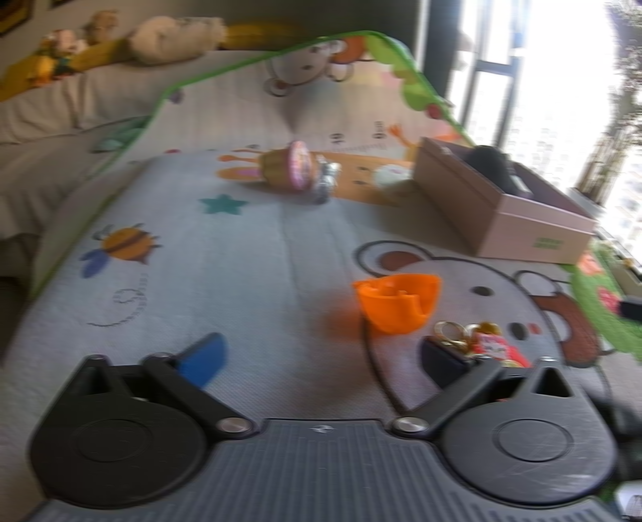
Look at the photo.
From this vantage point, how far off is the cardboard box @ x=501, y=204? 0.225 m.
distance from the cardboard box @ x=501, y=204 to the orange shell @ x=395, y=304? 0.157 m.
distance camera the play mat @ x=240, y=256 0.211 m.
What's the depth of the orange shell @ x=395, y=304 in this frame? 0.151 m.
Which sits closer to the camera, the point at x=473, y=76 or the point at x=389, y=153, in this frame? The point at x=389, y=153.
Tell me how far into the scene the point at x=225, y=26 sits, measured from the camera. 0.858 m.
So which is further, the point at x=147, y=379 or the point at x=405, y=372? The point at x=405, y=372.
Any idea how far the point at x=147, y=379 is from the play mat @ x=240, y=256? 0.138 m.
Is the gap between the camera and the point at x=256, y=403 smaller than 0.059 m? No.
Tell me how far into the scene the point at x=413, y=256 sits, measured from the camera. 0.246 m.
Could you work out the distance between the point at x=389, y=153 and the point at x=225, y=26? 0.893 m.
